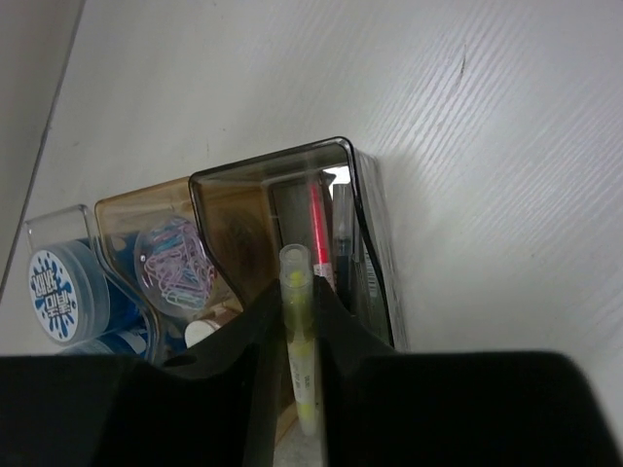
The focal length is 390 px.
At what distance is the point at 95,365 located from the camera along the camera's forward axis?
3.3 cm

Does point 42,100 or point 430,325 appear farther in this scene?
point 42,100

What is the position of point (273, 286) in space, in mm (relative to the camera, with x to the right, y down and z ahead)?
(-14, 17, 131)

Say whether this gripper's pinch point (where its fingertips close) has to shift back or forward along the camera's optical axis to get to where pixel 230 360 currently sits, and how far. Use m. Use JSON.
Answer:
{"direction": "back", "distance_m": 0.077}

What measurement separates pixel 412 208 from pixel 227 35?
0.517ft

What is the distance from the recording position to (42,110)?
1.069 feet

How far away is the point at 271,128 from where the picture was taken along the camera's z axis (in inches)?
9.29

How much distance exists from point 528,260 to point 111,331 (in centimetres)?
24.7

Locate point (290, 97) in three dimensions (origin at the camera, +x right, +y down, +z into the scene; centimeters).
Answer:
(-1.4, -8.2, 22.7)

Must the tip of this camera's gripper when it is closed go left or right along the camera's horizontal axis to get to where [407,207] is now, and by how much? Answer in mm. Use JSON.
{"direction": "right", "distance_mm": 56}

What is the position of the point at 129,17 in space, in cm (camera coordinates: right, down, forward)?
(-13.1, -15.6, 27.2)

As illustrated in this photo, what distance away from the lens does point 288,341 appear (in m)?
0.13

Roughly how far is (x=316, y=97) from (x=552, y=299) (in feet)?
0.53

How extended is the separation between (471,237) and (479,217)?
1.1 centimetres

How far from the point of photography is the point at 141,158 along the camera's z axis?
28.6 centimetres

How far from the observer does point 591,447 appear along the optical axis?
2.9cm

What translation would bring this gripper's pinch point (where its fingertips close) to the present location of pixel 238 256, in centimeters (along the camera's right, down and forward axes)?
(-3.4, -0.9, 5.6)

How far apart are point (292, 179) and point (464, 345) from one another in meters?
0.13

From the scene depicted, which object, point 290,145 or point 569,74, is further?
point 290,145

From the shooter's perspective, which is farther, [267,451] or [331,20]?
[331,20]

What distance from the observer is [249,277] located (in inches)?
8.32

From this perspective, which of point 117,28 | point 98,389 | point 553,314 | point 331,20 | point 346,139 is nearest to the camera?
point 98,389

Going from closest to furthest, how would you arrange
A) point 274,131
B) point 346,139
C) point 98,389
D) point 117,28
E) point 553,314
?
point 98,389
point 346,139
point 553,314
point 274,131
point 117,28

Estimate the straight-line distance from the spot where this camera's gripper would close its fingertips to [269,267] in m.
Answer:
0.09

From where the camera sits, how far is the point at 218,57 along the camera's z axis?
245 millimetres

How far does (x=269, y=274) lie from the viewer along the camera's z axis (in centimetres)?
23.2

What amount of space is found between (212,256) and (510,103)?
0.16 m
